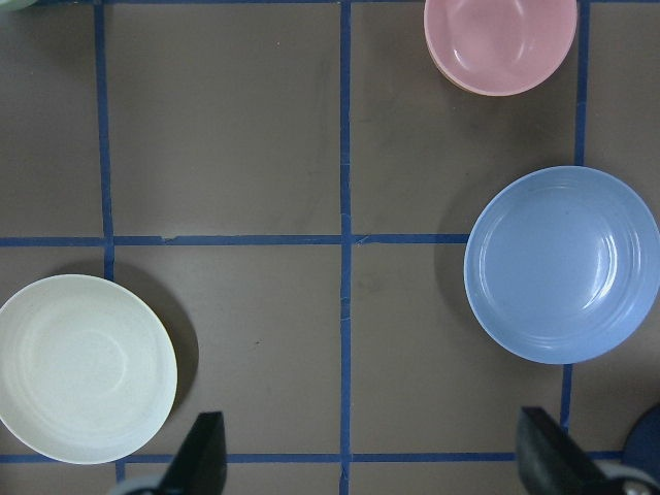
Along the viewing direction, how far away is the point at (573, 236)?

roughly 0.495 m

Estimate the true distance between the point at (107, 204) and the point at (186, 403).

roughly 0.227 m

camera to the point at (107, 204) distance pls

roughly 0.495 m

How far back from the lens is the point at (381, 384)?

roughly 0.516 m

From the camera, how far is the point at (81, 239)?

roughly 0.499 m

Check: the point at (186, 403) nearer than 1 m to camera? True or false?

true

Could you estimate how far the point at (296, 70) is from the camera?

roughly 0.480 m

